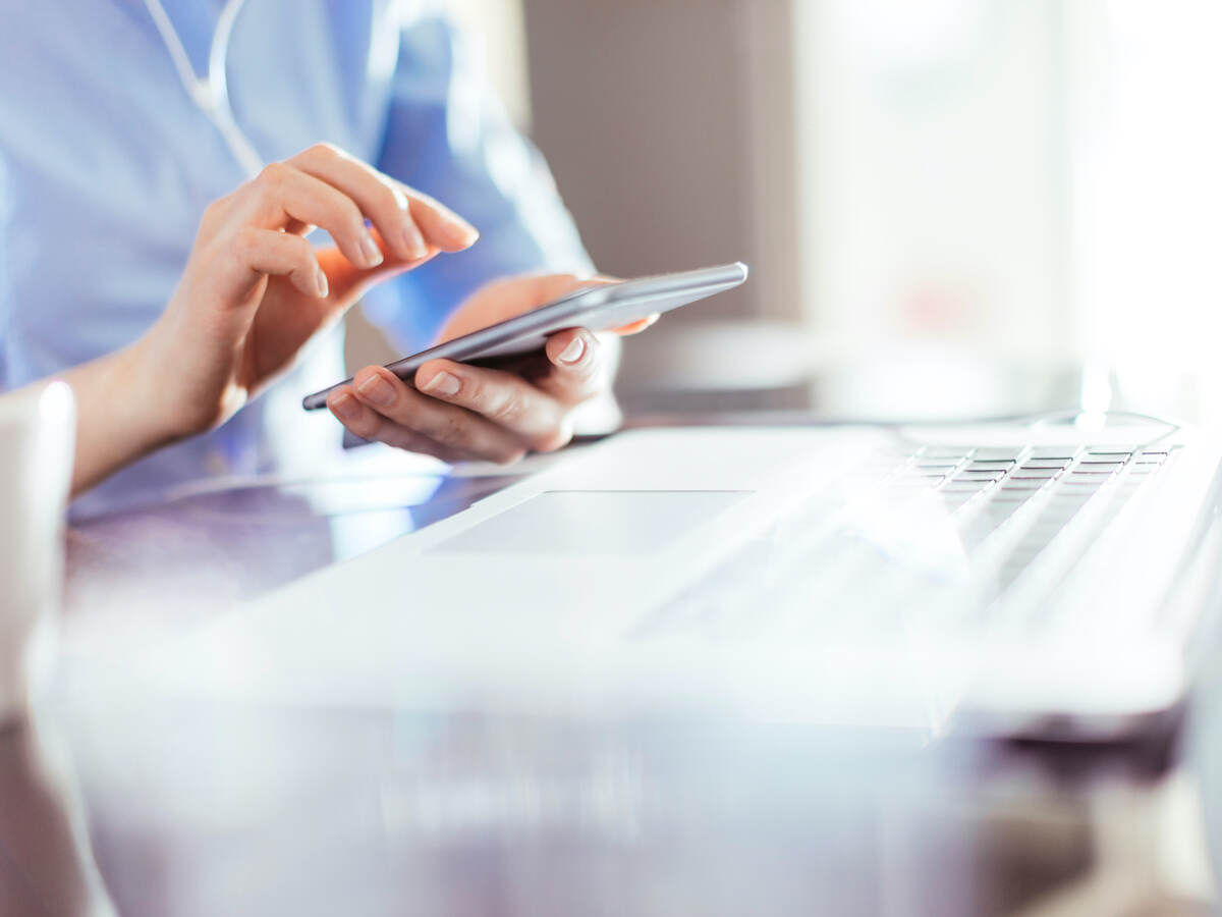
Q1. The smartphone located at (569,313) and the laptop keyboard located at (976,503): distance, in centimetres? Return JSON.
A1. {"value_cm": 13.3}

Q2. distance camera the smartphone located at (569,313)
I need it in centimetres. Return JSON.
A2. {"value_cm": 54.3}

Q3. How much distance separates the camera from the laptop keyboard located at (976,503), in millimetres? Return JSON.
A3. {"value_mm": 516}

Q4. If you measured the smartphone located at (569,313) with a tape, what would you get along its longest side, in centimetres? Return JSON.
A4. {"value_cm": 14.5}

